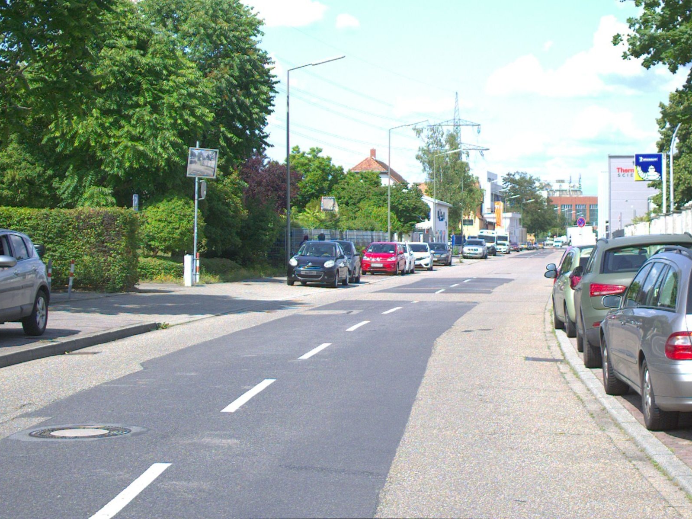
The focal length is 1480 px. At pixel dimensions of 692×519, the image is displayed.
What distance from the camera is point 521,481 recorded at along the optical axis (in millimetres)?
9742

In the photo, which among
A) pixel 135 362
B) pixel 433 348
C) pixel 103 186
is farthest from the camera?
pixel 103 186

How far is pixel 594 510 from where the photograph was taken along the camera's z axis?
28.8 ft

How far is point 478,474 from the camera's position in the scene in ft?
33.2

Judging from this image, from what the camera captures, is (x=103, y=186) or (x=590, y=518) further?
(x=103, y=186)

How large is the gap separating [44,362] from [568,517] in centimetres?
1209

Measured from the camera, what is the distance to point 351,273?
49.0 m

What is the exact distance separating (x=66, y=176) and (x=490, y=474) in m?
40.7

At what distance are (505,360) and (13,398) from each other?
7485 mm

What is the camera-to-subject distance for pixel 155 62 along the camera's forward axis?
1873 inches

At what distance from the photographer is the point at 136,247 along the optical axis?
38906 mm

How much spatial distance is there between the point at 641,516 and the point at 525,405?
6.01 m

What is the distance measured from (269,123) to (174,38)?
7.75 meters

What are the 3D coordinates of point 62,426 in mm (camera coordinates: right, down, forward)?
(-2345, 1375, 12278)

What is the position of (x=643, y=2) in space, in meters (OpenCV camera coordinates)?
(5.45, -4.67, 27.10)

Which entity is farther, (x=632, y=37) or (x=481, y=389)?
(x=632, y=37)

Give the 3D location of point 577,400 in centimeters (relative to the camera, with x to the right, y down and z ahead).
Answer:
(234, 142, 1499)

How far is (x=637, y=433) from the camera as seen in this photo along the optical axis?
12418 mm

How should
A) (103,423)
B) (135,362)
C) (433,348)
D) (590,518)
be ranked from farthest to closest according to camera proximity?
(433,348)
(135,362)
(103,423)
(590,518)

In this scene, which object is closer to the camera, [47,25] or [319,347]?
[319,347]

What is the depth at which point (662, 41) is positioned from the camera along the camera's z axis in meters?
27.9

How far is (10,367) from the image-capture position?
18141 millimetres

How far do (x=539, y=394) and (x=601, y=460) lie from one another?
4659 millimetres
